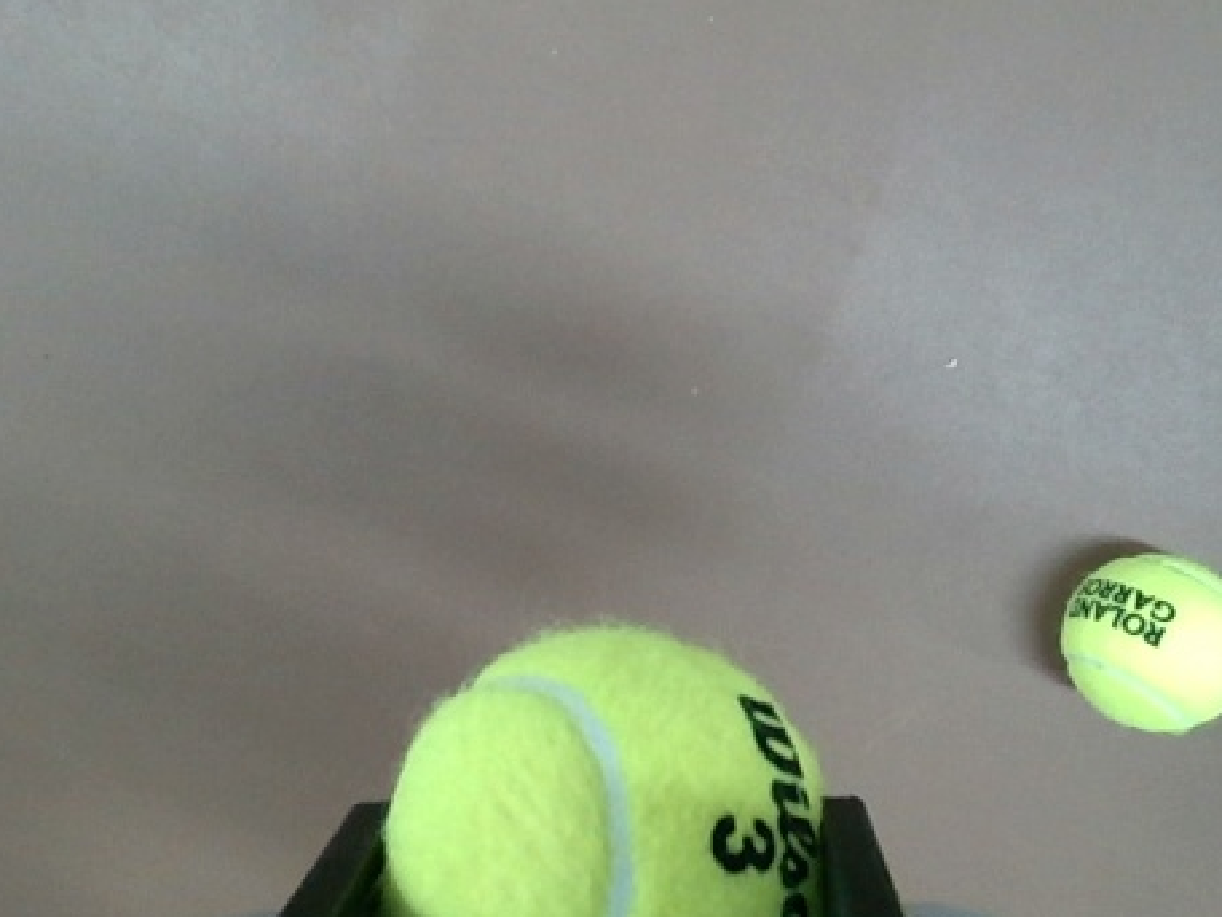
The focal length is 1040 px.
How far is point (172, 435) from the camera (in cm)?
47.9
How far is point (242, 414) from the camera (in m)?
0.473
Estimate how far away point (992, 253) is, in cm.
42.1
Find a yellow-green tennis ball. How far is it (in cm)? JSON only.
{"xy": [1156, 628], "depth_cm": 37.3}
